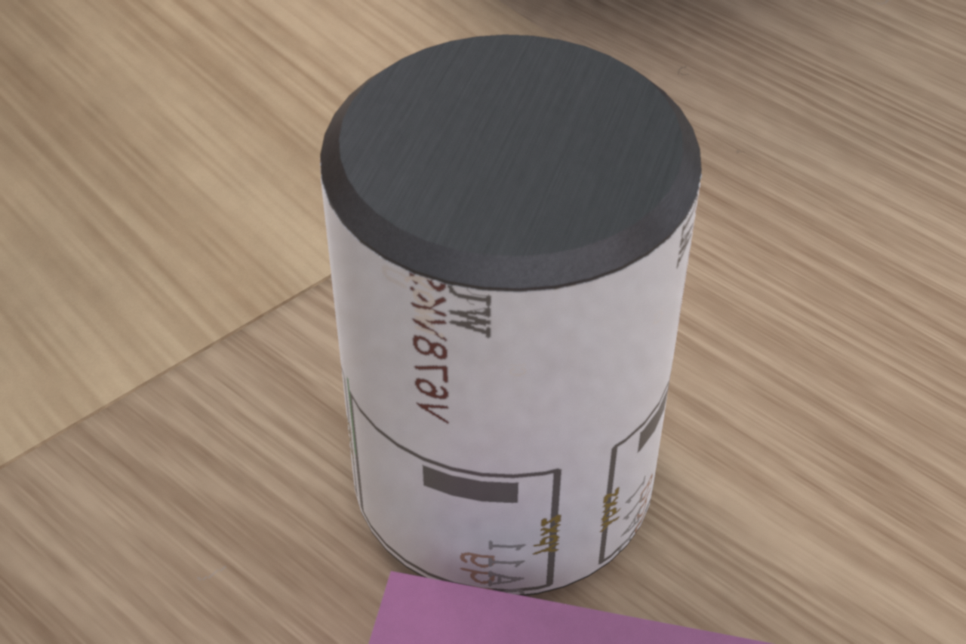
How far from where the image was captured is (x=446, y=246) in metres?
0.247

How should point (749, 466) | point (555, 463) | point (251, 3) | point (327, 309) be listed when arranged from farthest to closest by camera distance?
point (251, 3)
point (327, 309)
point (749, 466)
point (555, 463)

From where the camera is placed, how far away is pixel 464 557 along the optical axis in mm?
310

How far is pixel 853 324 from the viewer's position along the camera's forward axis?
384mm

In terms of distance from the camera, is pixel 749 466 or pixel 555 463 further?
pixel 749 466

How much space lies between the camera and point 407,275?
250 mm

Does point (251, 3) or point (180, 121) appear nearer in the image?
point (180, 121)

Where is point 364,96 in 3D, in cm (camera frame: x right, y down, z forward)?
(-2.4, -4.5, 27.6)

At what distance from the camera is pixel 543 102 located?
27.5cm

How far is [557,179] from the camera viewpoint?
0.259 metres

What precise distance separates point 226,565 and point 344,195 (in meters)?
0.114

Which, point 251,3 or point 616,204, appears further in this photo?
point 251,3

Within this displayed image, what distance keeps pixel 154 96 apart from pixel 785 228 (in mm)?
204

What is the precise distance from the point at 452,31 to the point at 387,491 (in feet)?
0.706

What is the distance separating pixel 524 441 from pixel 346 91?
20.7 centimetres

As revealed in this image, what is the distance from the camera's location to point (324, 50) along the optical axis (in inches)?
18.38

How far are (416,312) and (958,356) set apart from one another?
0.608 feet

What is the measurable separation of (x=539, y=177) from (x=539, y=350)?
0.106 feet

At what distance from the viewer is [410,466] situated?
0.294 meters

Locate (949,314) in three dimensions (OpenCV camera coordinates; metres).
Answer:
(0.130, -0.002, 0.387)

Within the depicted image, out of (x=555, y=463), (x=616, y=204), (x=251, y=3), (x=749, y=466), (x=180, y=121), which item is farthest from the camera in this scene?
(x=251, y=3)

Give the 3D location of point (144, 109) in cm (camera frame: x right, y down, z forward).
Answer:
(-10.8, -6.8, 44.5)

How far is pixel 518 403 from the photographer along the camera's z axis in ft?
0.881
